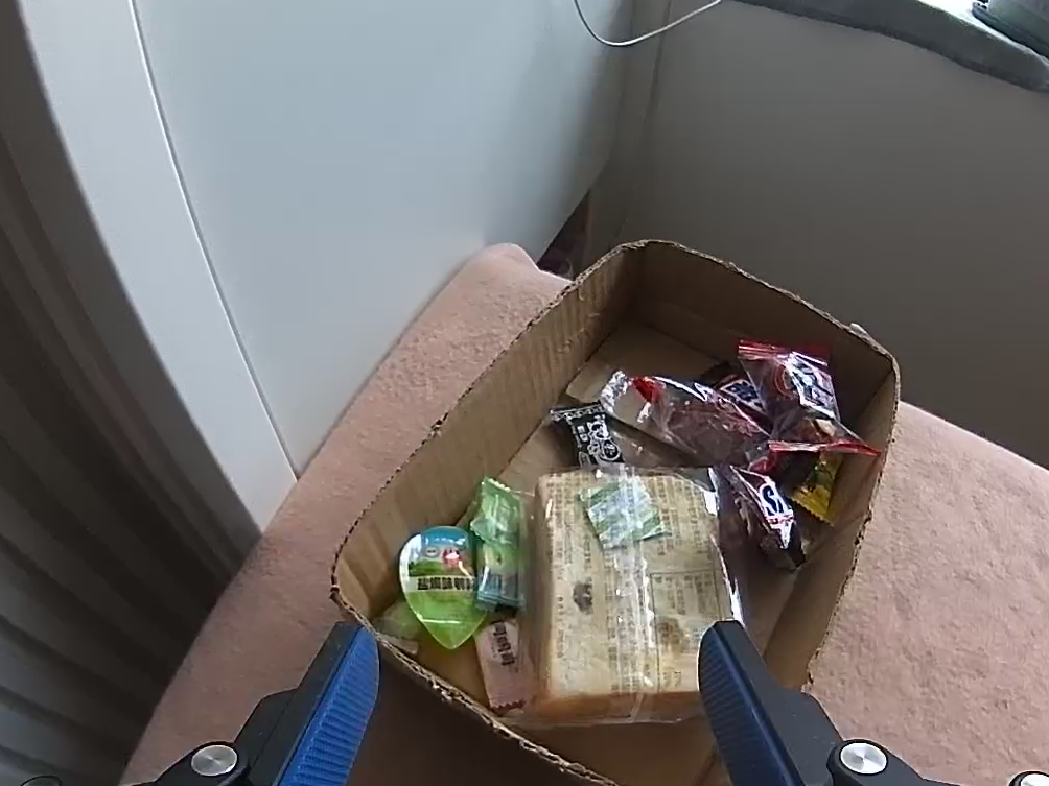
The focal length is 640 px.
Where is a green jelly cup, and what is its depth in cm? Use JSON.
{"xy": [437, 588], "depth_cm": 25.4}
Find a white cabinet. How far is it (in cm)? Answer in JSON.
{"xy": [341, 33], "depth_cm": 21.4}
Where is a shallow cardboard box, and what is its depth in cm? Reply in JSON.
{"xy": [478, 427], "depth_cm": 28.1}
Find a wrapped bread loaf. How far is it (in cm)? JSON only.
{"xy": [624, 596], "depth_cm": 24.3}
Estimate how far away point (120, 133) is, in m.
0.138
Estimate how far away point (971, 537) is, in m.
0.311
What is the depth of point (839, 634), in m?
0.278
